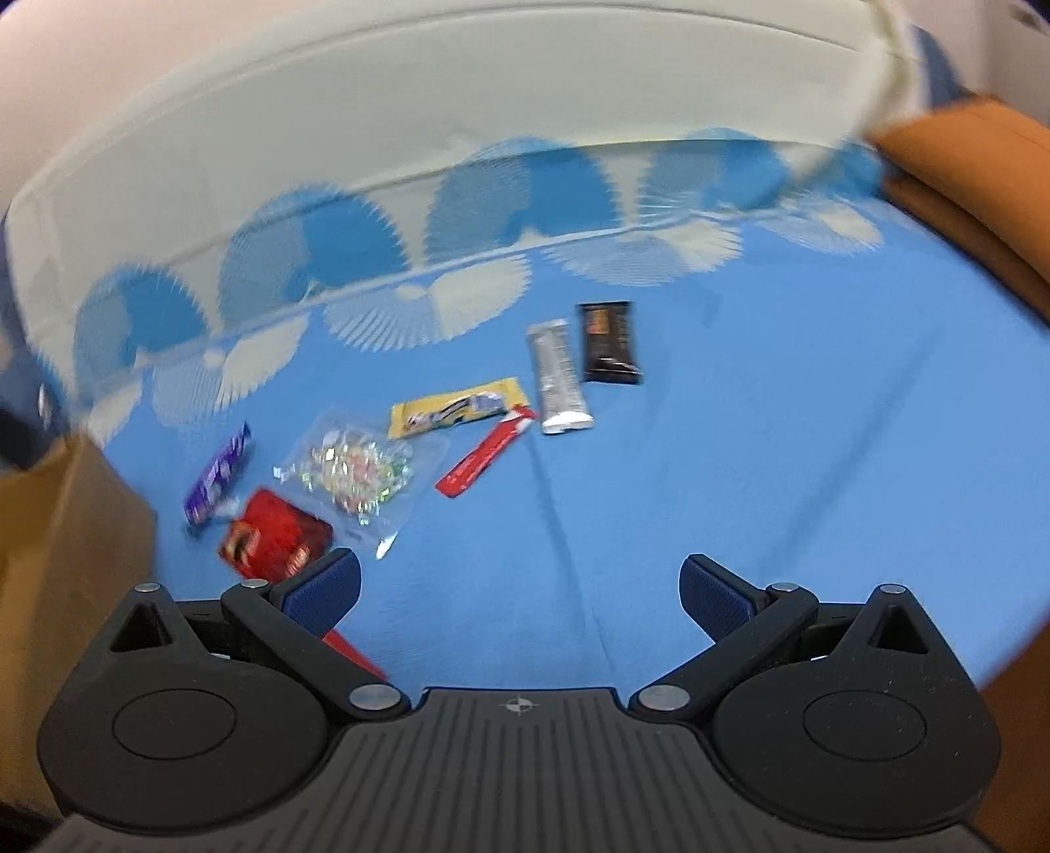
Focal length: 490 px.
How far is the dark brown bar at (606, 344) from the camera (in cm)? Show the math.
Real span ≈ 4.7 cm
Endpoints: (583, 346), (632, 342)
Span in pixels = √((632 − 583)² + (346 − 342)²) = 49 px
Depth = focal length × real span / span in pixels = 490 × 4.7 / 49 = 47.0 cm
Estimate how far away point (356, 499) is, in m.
0.387
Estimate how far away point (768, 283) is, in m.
0.509
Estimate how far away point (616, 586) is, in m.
0.301
